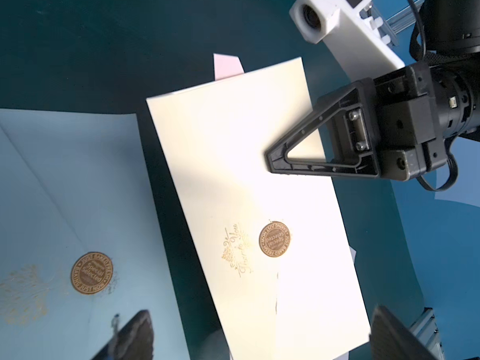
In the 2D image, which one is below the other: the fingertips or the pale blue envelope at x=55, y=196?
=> the fingertips
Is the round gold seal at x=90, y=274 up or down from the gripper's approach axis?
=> down
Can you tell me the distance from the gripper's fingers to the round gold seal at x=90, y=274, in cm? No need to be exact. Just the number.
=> 15
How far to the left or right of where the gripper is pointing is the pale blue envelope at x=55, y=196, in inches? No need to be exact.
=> 5 to the left
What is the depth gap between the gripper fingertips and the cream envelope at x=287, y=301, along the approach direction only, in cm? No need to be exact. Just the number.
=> 7
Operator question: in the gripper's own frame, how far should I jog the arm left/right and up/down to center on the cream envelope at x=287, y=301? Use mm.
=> 18 to the right, 85 down
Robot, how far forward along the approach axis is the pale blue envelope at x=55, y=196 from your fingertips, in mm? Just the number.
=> 87
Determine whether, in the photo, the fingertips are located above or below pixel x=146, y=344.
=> above
